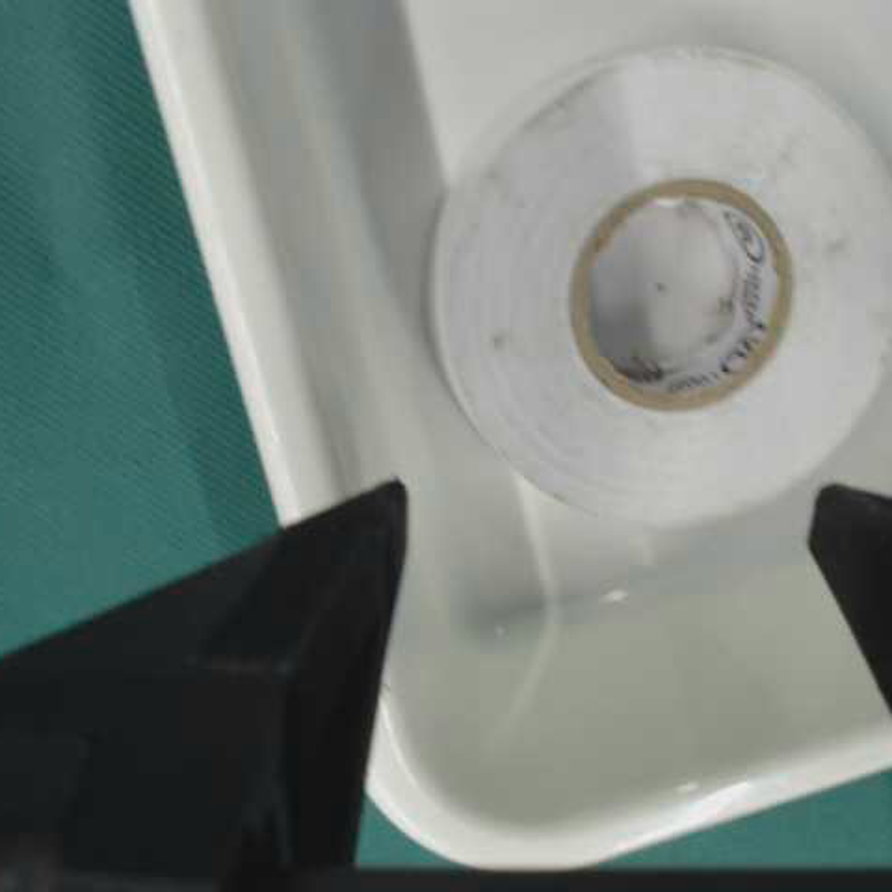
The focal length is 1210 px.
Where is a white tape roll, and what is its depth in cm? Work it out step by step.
Position in the image: (513, 316)
Edge pixels: (505, 458), (846, 118)
Size in the image = √((846 - 505)² + (458 - 118)²) = 482 px
Physical size ≈ 7.7 cm
Distance from the camera = focal length · physical size / size in the image = 1210 · 7.7 / 482 = 19.3 cm
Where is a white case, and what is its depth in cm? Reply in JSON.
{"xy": [225, 242], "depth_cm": 15.9}
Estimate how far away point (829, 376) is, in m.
0.200
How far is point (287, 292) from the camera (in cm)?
16.2
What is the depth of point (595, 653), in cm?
21.9
